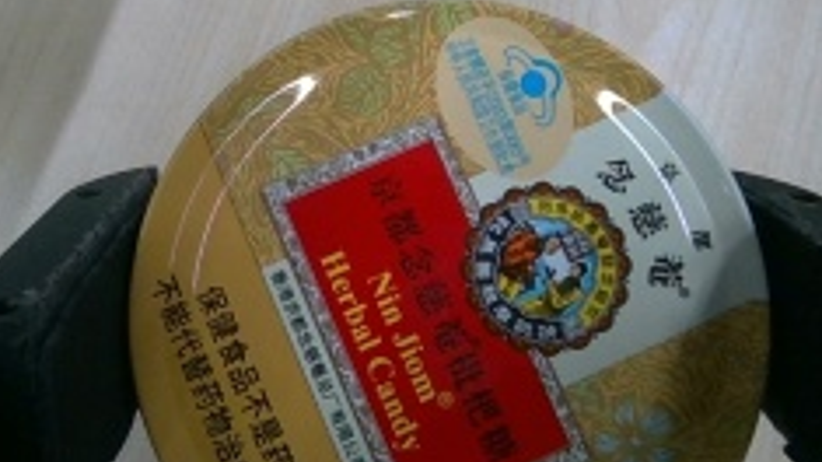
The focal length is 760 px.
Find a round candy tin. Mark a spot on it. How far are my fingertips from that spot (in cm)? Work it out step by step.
Where the fingertips would meet: at (432, 218), depth: about 11.4 cm
Round candy tin: at (452, 316), depth: about 7.8 cm
Forward = object depth - fingertip depth = 7.8 - 11.4 = -3.6 cm
Right of the fingertips: about -0.1 cm
Down from the fingertips: about 0.8 cm
Distance = sqrt(forward^2 + right^2 + down^2) = sqrt((-3.6)^2 + (-0.1)^2 + 0.8^2) = 3.7 cm
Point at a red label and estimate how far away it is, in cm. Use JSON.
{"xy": [452, 383], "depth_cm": 7.8}
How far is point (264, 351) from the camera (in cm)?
7.8
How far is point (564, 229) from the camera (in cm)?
7.9
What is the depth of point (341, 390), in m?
0.078
